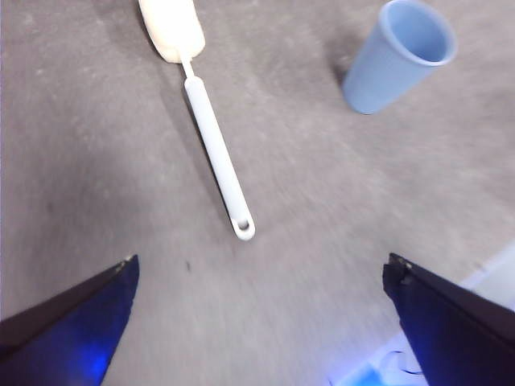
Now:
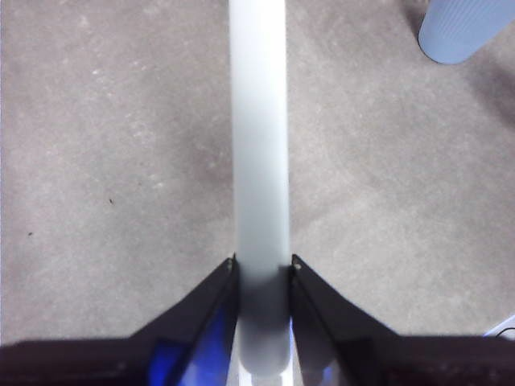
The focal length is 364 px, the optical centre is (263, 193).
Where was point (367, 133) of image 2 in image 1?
[303, 162]
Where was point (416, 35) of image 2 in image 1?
[341, 87]
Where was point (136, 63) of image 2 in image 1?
[85, 69]
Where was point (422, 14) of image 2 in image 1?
[345, 70]
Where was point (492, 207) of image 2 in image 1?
[397, 231]
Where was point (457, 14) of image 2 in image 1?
[378, 74]
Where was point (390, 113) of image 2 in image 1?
[321, 147]
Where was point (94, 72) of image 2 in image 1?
[38, 72]
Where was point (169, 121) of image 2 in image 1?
[119, 130]
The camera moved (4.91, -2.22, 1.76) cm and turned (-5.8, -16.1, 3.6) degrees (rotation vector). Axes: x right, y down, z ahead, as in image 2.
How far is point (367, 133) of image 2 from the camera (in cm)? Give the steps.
Match in image 1: (303, 162)
Lens distortion: small
Corrected for the turn = (303, 162) rotated by (5.8, 16.1, -3.6) degrees = (411, 114)
Disparity in x = 411 - 367 = 44 px
Pixels from centre = 411 - 263 = 148 px
Depth = (focal length * move right - pixels from centre * move ahead) / disparity = (364 * 4.91 - 148 * 1.76) / 44 = (1787.24 - 260.48) / 44 = 1526.76 / 44 = 34.7 cm
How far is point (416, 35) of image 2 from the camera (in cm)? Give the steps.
Match in image 1: (341, 87)
Lens distortion: small
Corrected for the turn = (341, 87) rotated by (5.8, 16.1, -3.6) degrees = (454, 22)
Disparity in x = 454 - 416 = 38 px
Pixels from centre = 454 - 263 = 191 px
Depth = (focal length * move right - pixels from centre * move ahead) / disparity = (364 * 4.91 - 191 * 1.76) / 38 = (1787.24 - 336.16) / 38 = 1451.08 / 38 = 38.2 cm
